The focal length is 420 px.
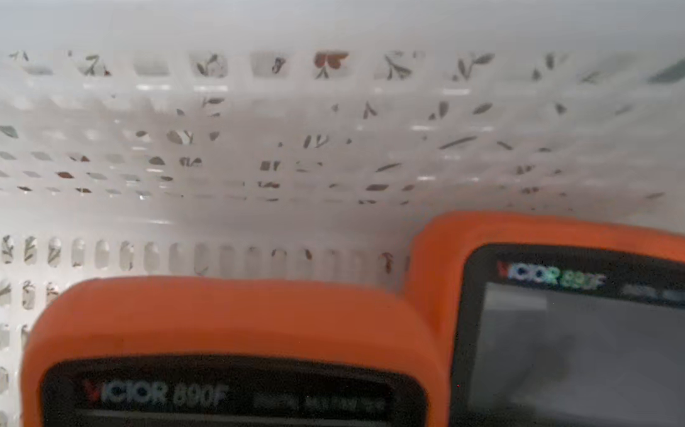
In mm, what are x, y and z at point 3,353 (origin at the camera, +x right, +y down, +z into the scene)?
(-134, 53, 142)

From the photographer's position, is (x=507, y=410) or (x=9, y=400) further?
(x=9, y=400)

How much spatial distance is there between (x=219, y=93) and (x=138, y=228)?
0.327ft

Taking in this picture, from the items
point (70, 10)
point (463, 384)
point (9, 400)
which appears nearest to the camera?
point (70, 10)

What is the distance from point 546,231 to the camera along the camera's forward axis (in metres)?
0.123

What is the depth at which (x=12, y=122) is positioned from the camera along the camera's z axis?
0.076 m

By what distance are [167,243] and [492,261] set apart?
109 mm

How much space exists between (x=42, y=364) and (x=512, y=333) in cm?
11.0

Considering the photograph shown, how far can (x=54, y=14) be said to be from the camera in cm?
5.3

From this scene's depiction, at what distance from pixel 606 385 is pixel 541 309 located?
0.023 meters

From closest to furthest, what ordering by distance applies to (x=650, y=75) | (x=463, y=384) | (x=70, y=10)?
(x=70, y=10), (x=650, y=75), (x=463, y=384)

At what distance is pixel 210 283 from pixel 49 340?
0.093ft

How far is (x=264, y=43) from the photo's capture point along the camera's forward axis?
0.063 metres

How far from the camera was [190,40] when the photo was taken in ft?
0.198

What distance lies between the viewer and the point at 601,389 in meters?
0.125

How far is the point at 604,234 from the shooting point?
12.5 cm

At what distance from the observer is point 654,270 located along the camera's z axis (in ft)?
0.417

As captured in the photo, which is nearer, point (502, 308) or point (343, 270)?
point (502, 308)

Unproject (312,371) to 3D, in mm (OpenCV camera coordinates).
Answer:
(-5, 24, 71)

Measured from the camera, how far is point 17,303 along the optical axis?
0.143 metres

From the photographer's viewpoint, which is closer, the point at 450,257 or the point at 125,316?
the point at 125,316

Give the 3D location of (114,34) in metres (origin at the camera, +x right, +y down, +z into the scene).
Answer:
(-0.034, -0.025, 0.057)

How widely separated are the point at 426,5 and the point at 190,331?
56 mm
